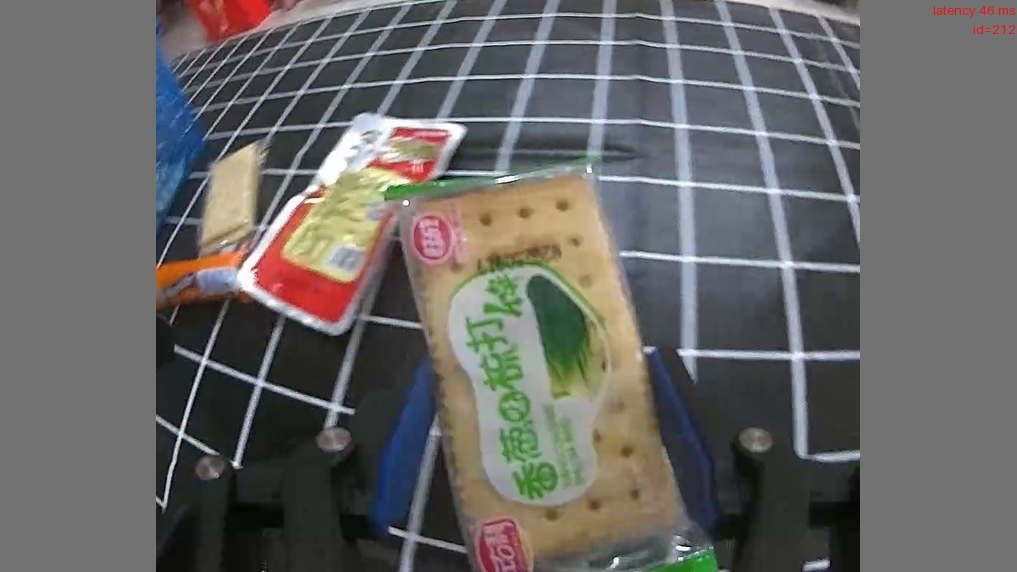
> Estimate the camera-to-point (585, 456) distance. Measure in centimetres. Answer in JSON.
{"result_cm": 10.3}
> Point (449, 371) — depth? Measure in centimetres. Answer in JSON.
{"result_cm": 11.1}
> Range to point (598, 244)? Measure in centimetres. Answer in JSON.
{"result_cm": 12.0}
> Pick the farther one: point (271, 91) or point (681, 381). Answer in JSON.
{"result": "point (271, 91)"}
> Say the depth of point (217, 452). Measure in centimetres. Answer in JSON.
{"result_cm": 19.2}
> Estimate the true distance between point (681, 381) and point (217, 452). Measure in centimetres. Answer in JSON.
{"result_cm": 22.9}
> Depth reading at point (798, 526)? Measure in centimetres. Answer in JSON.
{"result_cm": 5.2}
